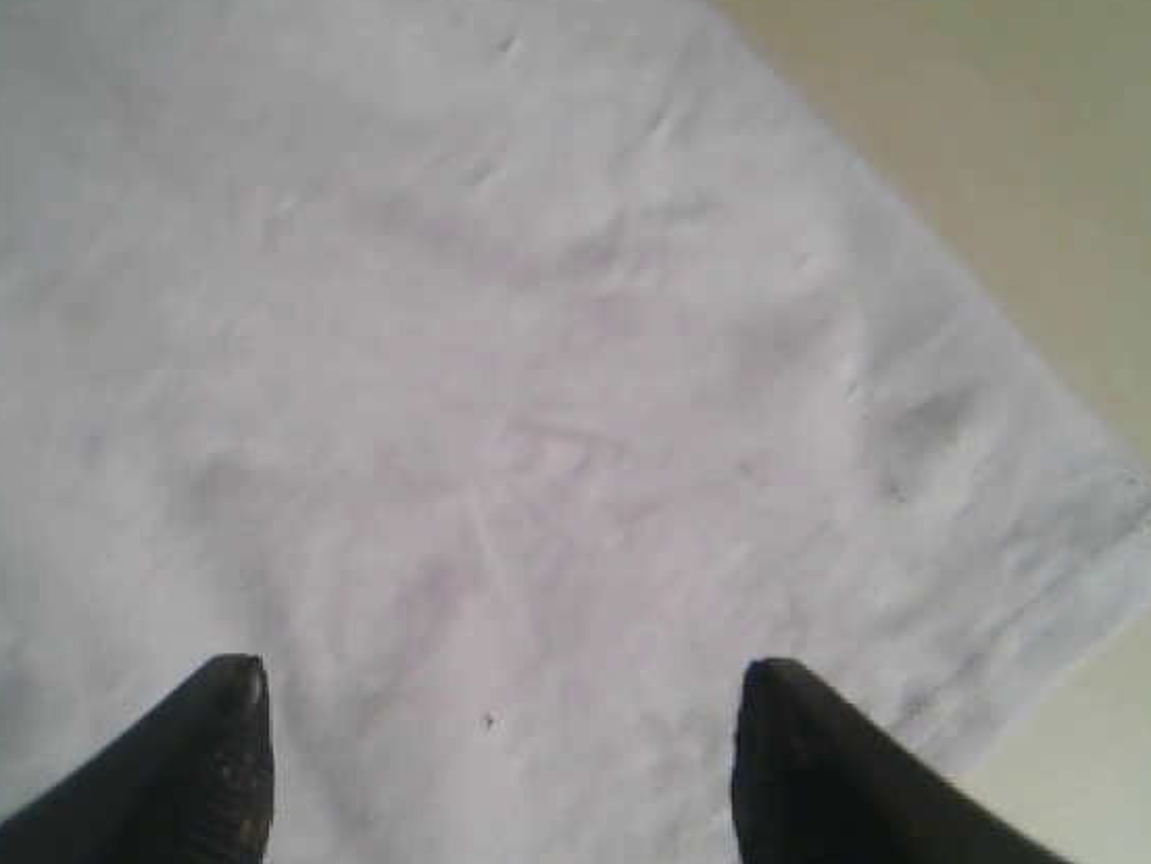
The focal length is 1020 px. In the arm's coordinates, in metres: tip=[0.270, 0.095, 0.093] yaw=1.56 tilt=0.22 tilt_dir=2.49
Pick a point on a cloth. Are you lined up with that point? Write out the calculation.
Cloth: at (453, 351)
Where the gripper would land: (427, 500)
Offset right in the picture ≈ 0.005 m
Offset up in the picture ≈ 0.033 m
Picture right, in the arm's axes = (cos(yaw), sin(yaw)) = (cos(1.56), sin(1.56)) = (0.011, 1.000)
Picture up, in the arm's axes = (-sin(yaw), cos(yaw)) = (-1.000, 0.011)
Move = offset right × picture right + offset up × picture up = 0.005 × (0.011, 1.000) + 0.033 × (-1.000, 0.011) = (-0.033, 0.005) m
Goal = tip + move = (0.270, 0.095) + (-0.033, 0.005) = (0.237, 0.100) m
Distance to move = √((-0.033)² + 0.005²) = 0.033 m
Lined up (within 0.02 m)? 0.033 ≥ 0.02, so no
